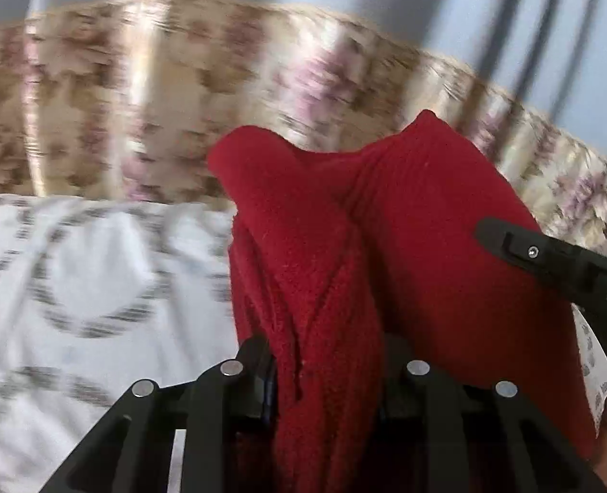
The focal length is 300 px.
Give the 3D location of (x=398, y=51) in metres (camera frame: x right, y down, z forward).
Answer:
(0.160, -0.338, 0.413)

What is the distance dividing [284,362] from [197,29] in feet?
1.329

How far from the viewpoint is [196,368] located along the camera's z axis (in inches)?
7.59

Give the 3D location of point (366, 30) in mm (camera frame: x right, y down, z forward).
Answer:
(75, -274, 296)

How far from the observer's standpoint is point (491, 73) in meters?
0.357

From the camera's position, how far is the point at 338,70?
0.323 meters

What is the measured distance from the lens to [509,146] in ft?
1.450

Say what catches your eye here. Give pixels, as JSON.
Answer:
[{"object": "red knitted garment", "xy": [371, 239]}, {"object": "white bedsheet", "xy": [59, 296]}]

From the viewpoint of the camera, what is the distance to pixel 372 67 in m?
0.428

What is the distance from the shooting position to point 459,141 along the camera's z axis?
0.577 ft

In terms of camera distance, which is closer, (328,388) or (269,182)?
(328,388)

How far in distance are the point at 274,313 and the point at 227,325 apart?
0.155 m

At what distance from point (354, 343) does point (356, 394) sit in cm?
1.5

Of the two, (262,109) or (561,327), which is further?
(262,109)

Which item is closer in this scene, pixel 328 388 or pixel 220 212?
pixel 328 388

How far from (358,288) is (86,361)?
208 mm

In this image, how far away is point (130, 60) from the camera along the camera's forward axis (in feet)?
0.956

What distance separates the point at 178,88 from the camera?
13.30 inches
